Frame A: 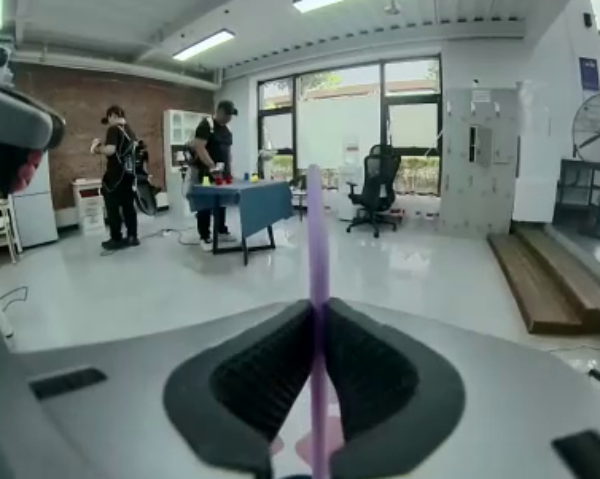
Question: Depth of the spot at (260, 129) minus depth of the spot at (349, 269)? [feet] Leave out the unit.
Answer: 7.4

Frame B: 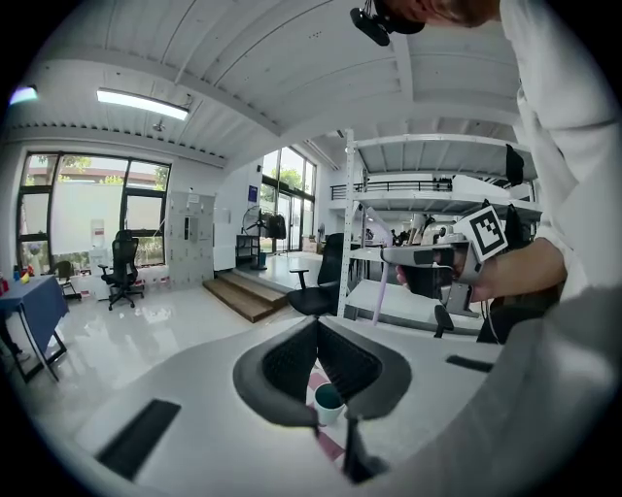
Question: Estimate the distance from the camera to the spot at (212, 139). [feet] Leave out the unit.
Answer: 6.8

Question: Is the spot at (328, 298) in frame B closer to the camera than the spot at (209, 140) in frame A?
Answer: Yes

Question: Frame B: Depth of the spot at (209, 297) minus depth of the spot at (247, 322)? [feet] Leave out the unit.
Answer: 1.6

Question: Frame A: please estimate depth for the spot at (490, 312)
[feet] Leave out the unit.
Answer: 4.5

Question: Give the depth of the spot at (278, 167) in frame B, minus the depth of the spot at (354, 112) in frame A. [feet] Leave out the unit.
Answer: 4.4

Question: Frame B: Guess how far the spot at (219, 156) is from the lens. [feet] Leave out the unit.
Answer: 9.1

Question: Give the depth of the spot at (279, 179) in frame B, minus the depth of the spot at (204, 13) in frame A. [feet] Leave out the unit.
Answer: 10.0

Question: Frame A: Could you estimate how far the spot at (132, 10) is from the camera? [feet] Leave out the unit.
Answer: 5.6

